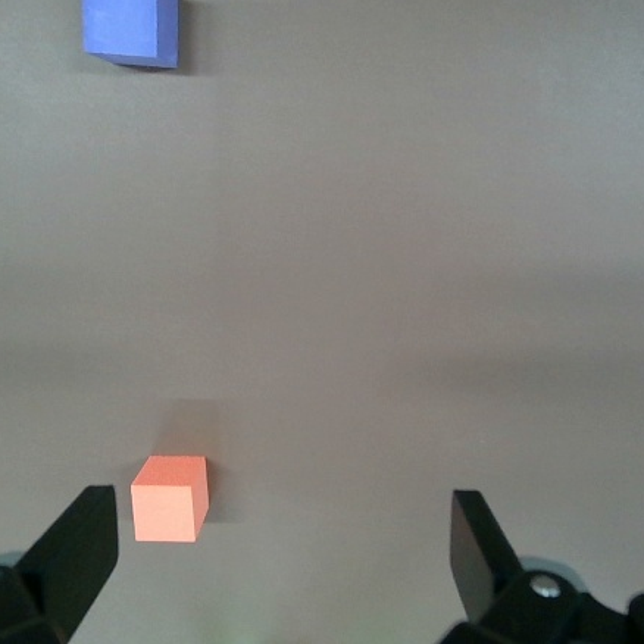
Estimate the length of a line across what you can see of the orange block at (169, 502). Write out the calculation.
Real size ~ 8.2 cm
Opposite edges: (169, 456), (169, 540)
Size in pixels = 540 - 456 = 84 px
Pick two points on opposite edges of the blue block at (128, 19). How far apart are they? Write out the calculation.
Real size ~ 7.7 cm
Opposite edges: (83, 19), (177, 19)
Size in pixels = 177 - 83 = 94 px
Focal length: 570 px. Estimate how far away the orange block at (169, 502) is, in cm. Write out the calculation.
Depth = focal length * real size / size in pixels = 570 * 8.2 / 84 = 55.6 cm
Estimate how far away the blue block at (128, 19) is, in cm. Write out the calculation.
Depth = focal length * real size / size in pixels = 570 * 7.7 / 94 = 46.7 cm
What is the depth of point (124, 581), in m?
0.649
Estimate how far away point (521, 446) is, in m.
0.599
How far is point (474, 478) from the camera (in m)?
0.609
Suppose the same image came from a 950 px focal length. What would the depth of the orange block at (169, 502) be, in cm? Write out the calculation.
Depth = focal length * real size / size in pixels = 950 * 8.2 / 84 = 92.7 cm
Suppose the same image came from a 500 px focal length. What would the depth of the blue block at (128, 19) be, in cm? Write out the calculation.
Depth = focal length * real size / size in pixels = 500 * 7.7 / 94 = 41.0 cm
